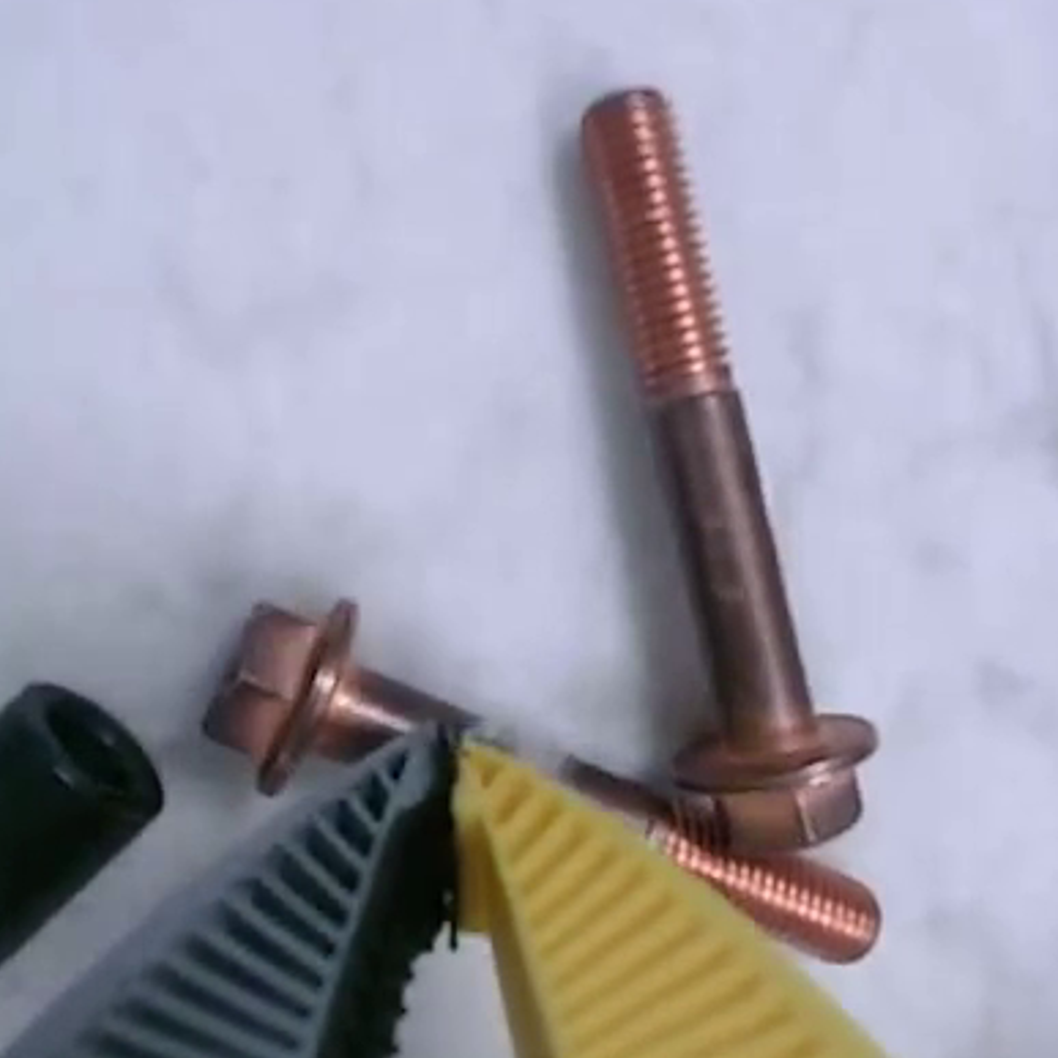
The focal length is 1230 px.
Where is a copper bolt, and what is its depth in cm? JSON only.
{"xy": [775, 761], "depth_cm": 12.1}
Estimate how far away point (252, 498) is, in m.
0.12
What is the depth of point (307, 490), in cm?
12.4
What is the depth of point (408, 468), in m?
0.12
